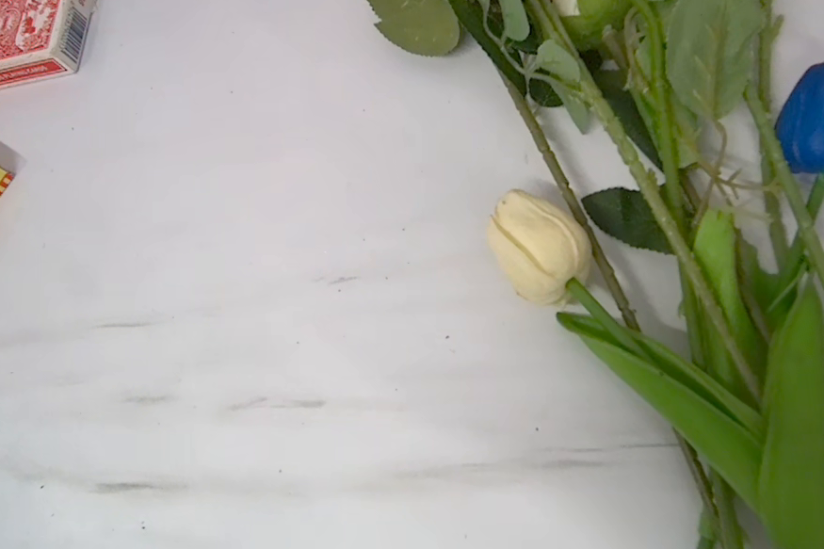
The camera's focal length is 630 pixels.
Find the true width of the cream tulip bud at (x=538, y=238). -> 40mm
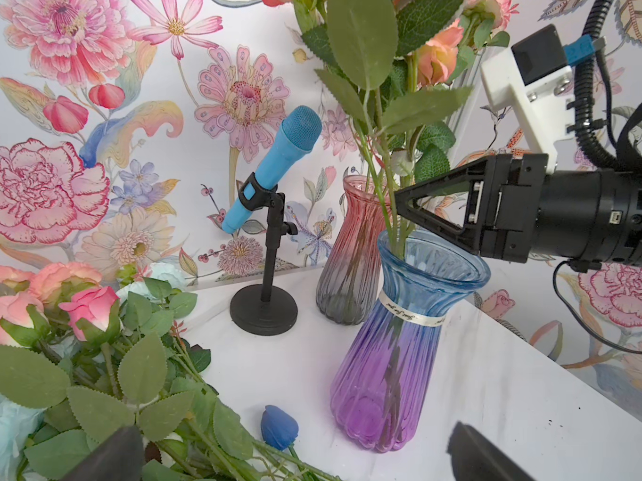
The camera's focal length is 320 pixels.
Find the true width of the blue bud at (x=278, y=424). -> 39mm
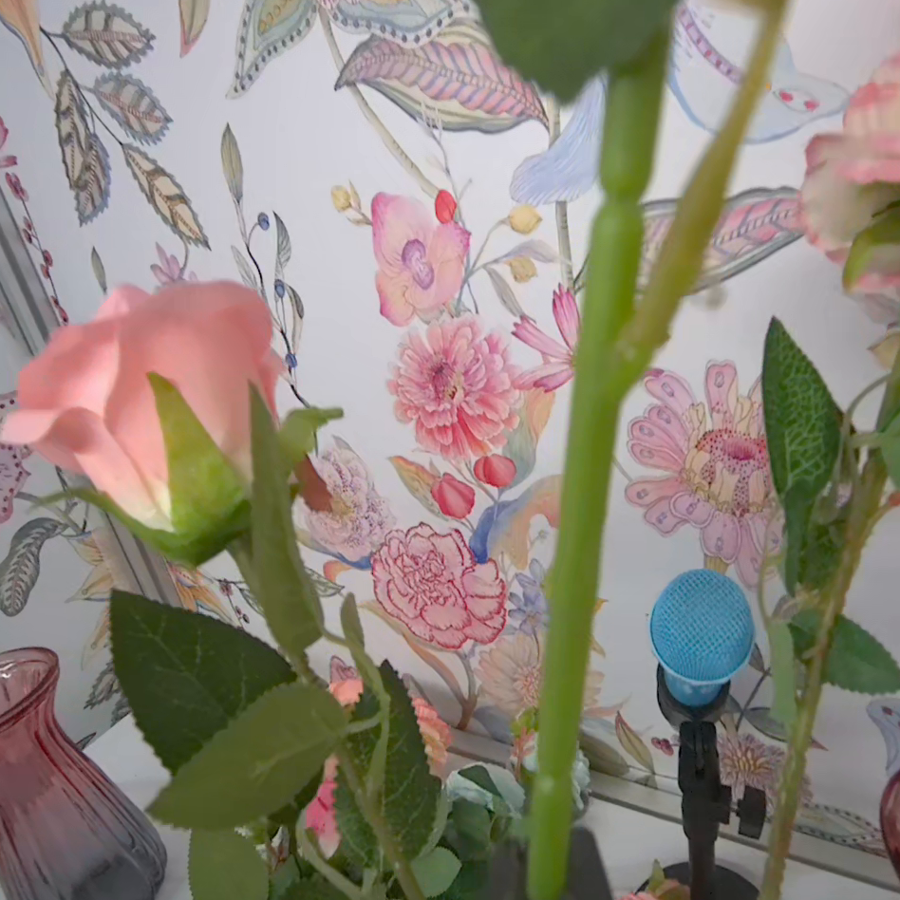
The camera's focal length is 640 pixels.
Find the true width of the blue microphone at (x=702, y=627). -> 47mm
